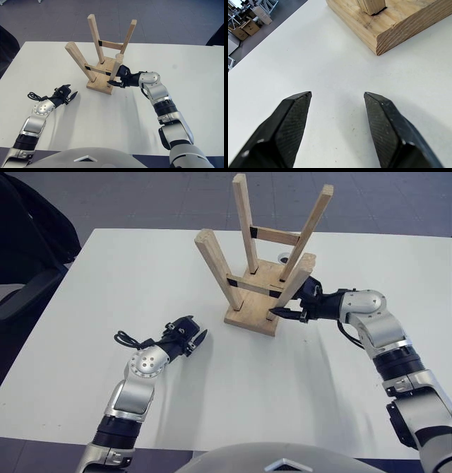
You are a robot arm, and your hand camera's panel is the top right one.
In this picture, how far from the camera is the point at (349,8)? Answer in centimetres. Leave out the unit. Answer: 16.7
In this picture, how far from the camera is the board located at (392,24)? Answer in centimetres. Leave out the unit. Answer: 10.9
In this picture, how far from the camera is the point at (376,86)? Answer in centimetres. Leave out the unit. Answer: 11.7
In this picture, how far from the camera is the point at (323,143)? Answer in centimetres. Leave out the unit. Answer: 11.0
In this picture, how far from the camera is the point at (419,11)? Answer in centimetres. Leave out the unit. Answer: 10.5
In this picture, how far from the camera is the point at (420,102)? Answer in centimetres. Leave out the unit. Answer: 9.5
